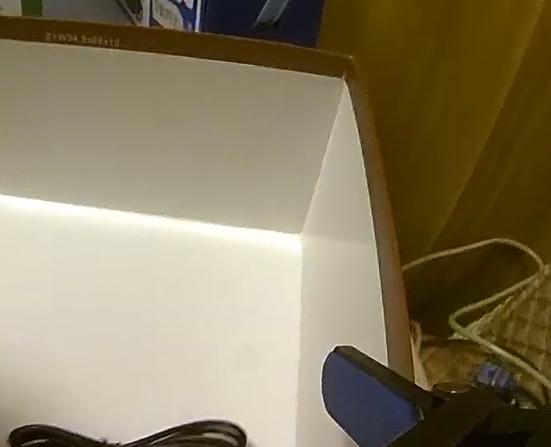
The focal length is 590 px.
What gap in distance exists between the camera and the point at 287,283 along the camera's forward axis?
0.32 m

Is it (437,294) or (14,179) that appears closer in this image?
(14,179)

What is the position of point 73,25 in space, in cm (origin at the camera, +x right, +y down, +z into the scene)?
(-8.6, -8.8, 24.5)

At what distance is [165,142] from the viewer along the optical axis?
0.29m

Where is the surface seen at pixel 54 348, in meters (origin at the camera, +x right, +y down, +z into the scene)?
(-0.100, 0.059, 0.263)

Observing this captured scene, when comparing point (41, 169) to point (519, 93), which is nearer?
point (41, 169)

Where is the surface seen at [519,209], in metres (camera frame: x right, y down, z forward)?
(0.309, -0.015, 0.716)

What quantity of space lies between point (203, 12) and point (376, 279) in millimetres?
226

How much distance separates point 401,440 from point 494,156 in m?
0.63

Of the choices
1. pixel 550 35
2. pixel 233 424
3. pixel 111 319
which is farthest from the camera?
pixel 550 35

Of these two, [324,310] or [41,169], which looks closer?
[324,310]

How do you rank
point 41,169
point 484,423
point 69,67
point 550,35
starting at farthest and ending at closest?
1. point 550,35
2. point 41,169
3. point 69,67
4. point 484,423

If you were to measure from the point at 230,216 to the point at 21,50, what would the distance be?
0.460 ft

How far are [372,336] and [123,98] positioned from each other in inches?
6.37

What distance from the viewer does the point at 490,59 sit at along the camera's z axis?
0.57 meters

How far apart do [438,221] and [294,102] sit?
490 millimetres

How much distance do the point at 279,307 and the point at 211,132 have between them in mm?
93

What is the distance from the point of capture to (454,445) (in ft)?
0.26

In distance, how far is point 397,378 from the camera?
11.1 centimetres

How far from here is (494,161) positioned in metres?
0.66

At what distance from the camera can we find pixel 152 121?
0.922 ft

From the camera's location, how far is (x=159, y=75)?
0.26 meters

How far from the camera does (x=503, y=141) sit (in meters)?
0.64
